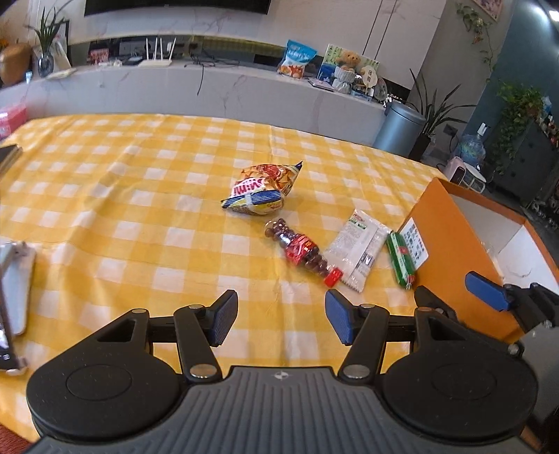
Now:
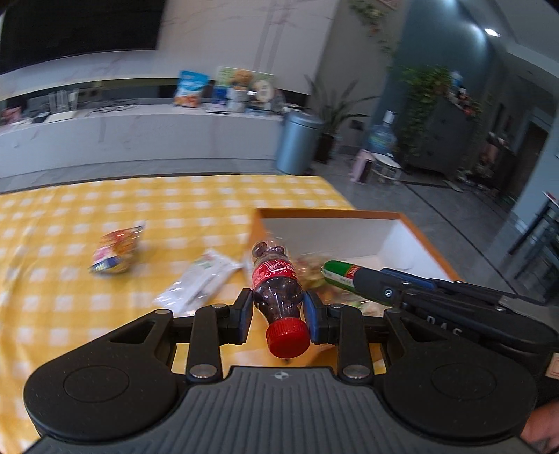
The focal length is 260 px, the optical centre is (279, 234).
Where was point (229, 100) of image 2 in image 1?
[335, 78]
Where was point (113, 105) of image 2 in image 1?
[213, 61]
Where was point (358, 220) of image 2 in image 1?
[500, 216]
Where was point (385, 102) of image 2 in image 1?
[480, 113]
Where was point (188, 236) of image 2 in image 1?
[335, 193]
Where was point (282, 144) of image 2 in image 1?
[382, 133]
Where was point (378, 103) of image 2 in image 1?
[473, 113]
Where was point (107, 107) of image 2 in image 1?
[206, 62]
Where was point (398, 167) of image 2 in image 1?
[484, 181]
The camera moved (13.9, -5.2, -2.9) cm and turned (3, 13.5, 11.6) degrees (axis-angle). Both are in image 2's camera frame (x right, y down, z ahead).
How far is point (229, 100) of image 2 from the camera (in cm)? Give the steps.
In image 1: (335, 78)
Lens distortion: too large to triangulate
Depth ≈ 153.4 cm
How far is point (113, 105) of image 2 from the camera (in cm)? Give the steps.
In image 1: (213, 61)
Lens distortion: too large to triangulate
Depth ≈ 126.7 cm
